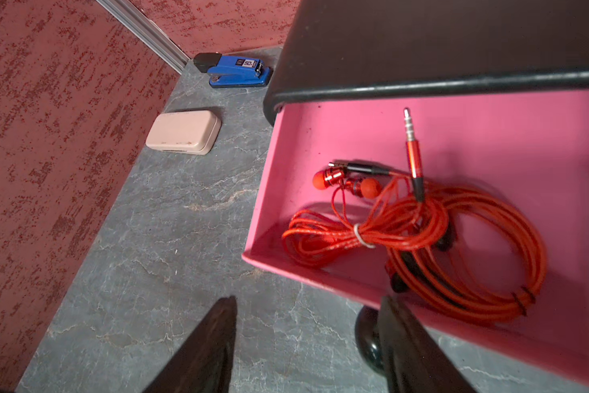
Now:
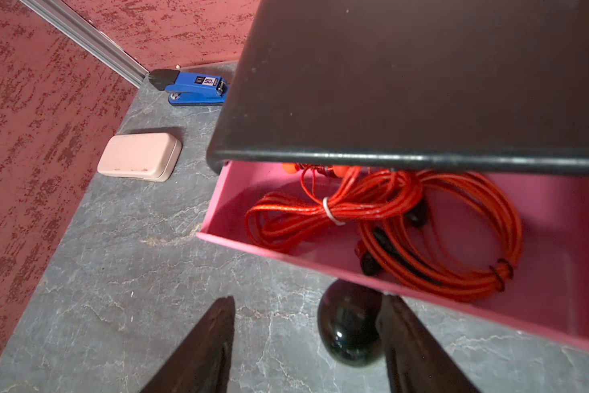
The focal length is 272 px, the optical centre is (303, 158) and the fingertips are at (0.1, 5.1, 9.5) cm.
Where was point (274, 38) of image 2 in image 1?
[325, 2]
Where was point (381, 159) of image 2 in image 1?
[421, 88]
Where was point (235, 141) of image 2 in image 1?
[292, 84]
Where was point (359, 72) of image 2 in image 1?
[402, 22]
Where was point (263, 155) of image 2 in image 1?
[317, 93]
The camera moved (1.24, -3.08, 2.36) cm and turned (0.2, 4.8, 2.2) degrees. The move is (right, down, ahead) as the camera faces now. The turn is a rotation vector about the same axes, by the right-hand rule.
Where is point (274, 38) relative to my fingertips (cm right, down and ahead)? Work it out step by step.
In image 1: (325, 2)
Lens distortion: small, but non-square pixels can throw off triangulation
Depth by eye ≈ 15.3 cm
Right of the camera ≈ -1.6 cm
Down from the camera ≈ -6.3 cm
Offset = (right, down, depth) - fingertips = (-1.6, -6.3, 15.3) - (0.1, 5.1, 9.5) = (-1.7, -11.4, 5.8) cm
Between the fingers? no
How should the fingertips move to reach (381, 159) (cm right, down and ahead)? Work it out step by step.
In image 1: (421, 88)
Lens distortion: small, but non-square pixels can throw off triangulation
Depth by eye ≈ 10.0 cm
Right of the camera = (x - centre x) * depth / focal length = (381 - 303) * 10.0 / 272 = 2.9 cm
Down from the camera = (y - centre y) * depth / focal length = (159 - 158) * 10.0 / 272 = 0.0 cm
Offset = (right, down, depth) - fingertips = (2.9, 0.0, 10.0) - (0.1, 5.1, 9.5) = (2.8, -5.1, 0.5) cm
Between the fingers? no
